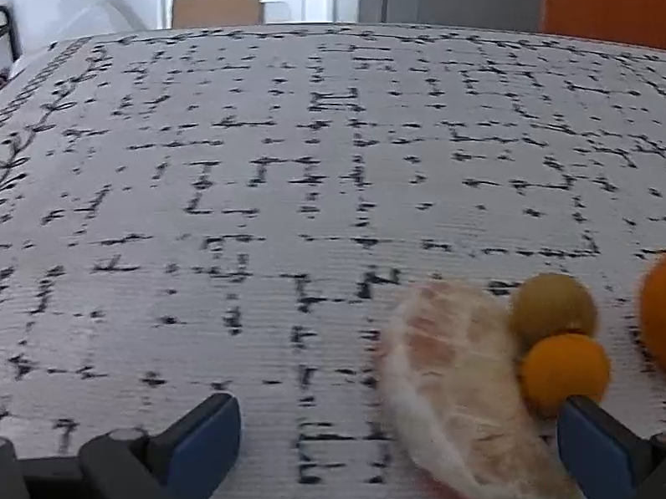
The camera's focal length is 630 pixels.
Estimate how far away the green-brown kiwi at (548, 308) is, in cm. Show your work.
Real span ≈ 2.7 cm
Endpoints: (508, 319), (592, 298)
Apparent span = √((592 - 508)² + (319 - 298)²) = 87 px
Depth = focal length · real span / apparent span = 630 · 2.7 / 87 = 19.6 cm
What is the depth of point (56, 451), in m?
0.14
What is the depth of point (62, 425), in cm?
15.0
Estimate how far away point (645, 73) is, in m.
0.41
